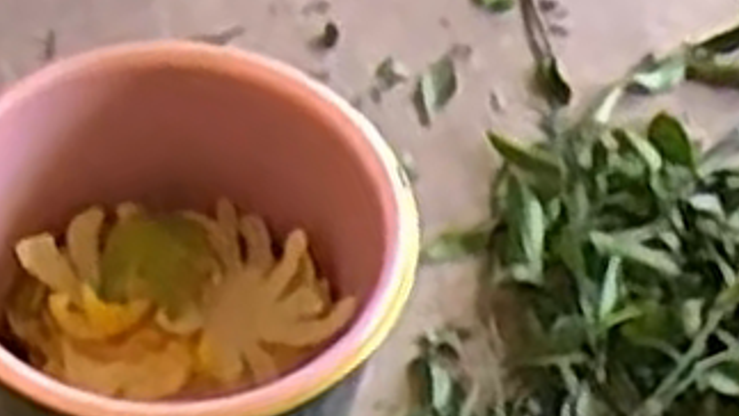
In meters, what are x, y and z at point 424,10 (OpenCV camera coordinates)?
(0.039, -0.143, 1.178)

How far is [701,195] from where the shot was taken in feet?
3.521

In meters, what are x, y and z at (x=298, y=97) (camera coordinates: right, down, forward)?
(-0.034, -0.052, 0.766)

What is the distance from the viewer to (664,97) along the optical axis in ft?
3.770

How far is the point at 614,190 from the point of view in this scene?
3.511 ft

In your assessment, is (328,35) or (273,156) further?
(328,35)

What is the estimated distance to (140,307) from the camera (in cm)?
79.6

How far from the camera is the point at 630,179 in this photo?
1075 millimetres

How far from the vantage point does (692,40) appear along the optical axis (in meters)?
1.177

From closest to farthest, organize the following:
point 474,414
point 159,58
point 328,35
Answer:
point 159,58
point 474,414
point 328,35

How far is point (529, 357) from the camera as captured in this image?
0.978 m

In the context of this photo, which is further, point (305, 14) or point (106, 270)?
point (305, 14)

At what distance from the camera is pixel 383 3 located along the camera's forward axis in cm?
117.8

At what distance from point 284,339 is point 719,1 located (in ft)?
1.778

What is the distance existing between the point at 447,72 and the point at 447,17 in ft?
0.158

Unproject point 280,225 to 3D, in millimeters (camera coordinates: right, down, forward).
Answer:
(-47, 9, 842)

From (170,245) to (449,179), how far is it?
299 millimetres

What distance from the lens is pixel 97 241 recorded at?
2.794 feet

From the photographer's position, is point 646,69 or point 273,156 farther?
point 646,69

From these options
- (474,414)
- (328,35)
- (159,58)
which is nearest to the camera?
(159,58)

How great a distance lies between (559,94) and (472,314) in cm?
21.3

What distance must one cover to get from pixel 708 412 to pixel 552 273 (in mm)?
128

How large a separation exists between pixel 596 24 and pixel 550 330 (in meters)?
0.300
